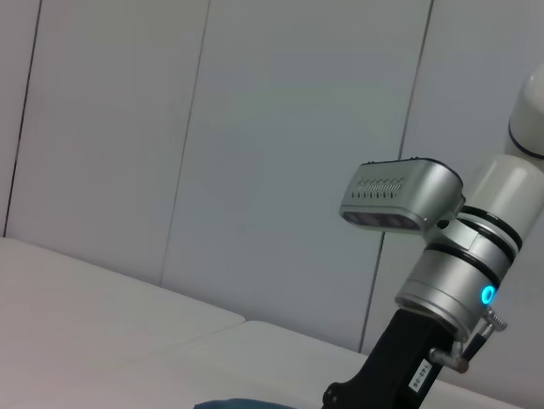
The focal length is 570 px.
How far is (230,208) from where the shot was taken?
38.77 inches

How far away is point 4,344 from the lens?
0.651 metres

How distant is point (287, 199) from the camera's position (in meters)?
0.938

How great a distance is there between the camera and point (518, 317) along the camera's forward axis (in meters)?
0.786

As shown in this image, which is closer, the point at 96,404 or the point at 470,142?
the point at 96,404

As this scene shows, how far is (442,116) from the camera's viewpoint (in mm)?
832

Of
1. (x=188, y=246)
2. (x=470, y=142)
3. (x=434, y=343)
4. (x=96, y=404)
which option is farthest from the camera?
(x=188, y=246)

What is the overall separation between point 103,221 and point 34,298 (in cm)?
28.2

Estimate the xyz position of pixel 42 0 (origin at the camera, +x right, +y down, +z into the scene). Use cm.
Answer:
(-46.0, -41.0, 115.0)

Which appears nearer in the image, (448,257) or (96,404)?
(448,257)

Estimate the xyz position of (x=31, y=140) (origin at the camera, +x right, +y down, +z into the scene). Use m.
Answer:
(-0.488, -0.130, 1.163)

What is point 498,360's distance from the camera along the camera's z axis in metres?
0.797

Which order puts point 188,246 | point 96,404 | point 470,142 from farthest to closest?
point 188,246 → point 470,142 → point 96,404

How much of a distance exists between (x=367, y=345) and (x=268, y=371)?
0.218m

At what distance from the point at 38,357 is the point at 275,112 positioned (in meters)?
0.521

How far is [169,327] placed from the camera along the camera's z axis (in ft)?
2.692

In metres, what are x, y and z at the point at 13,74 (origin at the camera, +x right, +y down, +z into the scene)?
(-0.507, -0.255, 1.124)

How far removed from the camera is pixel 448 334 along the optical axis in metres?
0.404

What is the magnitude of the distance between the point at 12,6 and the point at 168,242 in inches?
21.44

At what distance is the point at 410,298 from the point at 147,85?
0.773 m

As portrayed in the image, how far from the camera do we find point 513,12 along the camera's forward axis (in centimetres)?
79.3

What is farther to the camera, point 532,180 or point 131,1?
point 131,1

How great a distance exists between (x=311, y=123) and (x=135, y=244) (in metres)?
0.407
